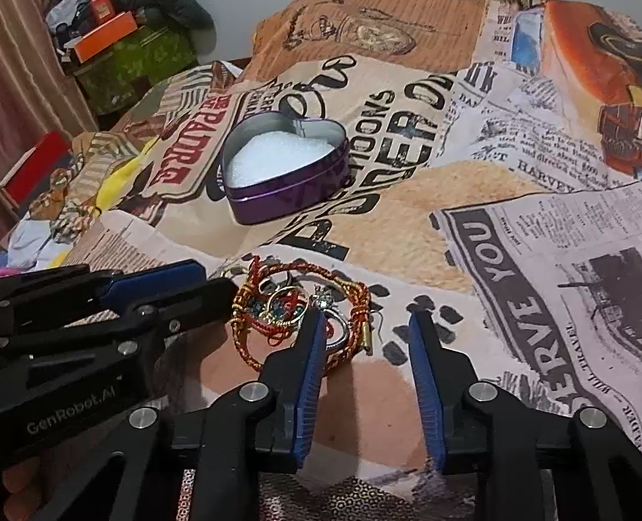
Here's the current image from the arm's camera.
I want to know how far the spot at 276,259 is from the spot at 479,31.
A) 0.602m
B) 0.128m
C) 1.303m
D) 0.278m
A
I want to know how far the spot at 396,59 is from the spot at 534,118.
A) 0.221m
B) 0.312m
A
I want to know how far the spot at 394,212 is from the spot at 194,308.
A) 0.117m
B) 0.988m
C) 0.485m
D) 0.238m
A
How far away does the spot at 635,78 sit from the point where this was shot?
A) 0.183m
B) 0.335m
B
